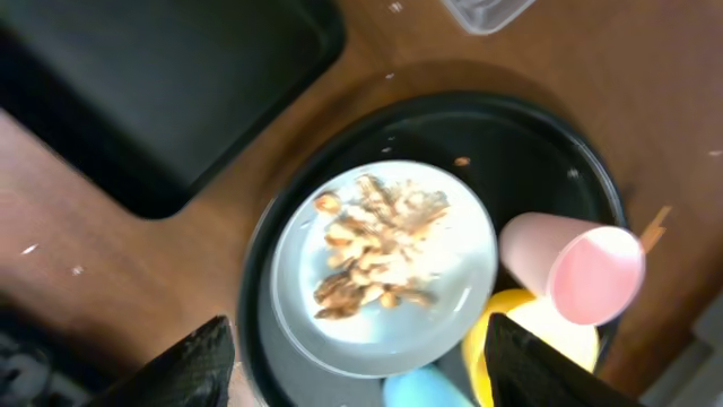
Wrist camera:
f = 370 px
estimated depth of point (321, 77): 275 mm
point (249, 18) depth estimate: 255 mm
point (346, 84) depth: 281 mm
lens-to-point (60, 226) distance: 259 mm
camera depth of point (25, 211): 252 mm
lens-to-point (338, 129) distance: 286 mm
